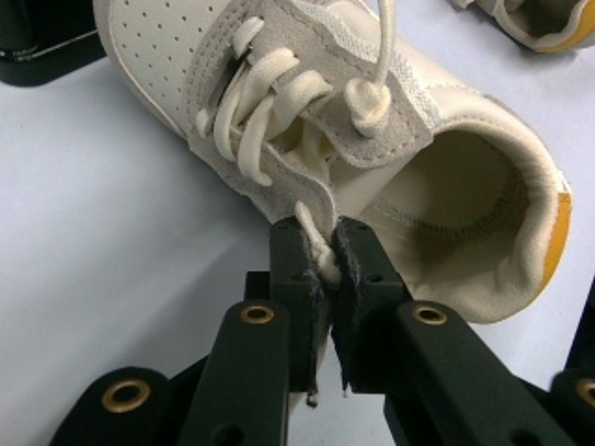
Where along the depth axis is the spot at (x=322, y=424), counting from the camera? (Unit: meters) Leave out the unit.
0.127
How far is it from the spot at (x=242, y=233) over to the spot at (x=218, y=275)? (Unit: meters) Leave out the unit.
0.020
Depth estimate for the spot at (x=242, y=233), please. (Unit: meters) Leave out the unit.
0.151
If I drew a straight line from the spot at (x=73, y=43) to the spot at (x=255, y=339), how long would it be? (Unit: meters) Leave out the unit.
0.154
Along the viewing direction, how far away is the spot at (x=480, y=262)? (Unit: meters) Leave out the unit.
0.120
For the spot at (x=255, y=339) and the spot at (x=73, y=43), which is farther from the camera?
spot at (x=73, y=43)
